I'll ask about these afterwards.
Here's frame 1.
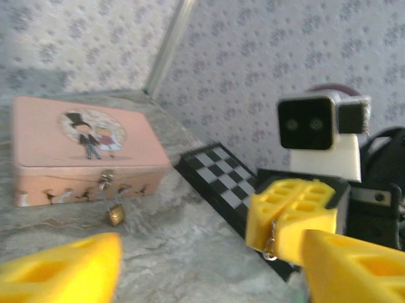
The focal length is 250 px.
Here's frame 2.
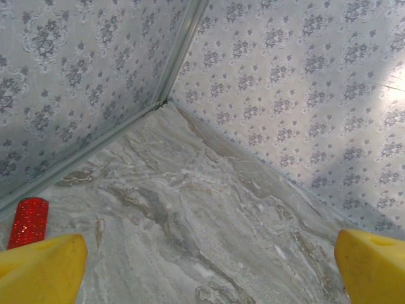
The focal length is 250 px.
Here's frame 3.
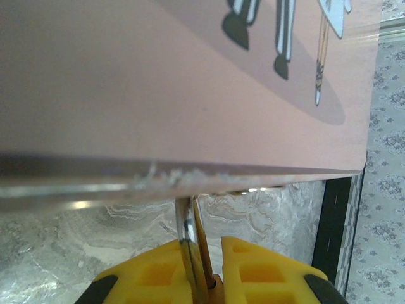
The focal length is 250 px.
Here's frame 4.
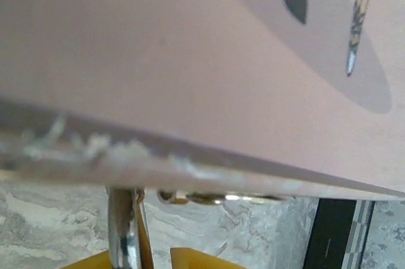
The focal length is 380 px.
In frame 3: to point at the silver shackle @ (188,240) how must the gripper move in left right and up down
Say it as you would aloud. left by six millimetres, up by twenty-four millimetres
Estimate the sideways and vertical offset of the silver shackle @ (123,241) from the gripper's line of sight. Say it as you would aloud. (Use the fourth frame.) left by five millimetres, up by thirty millimetres
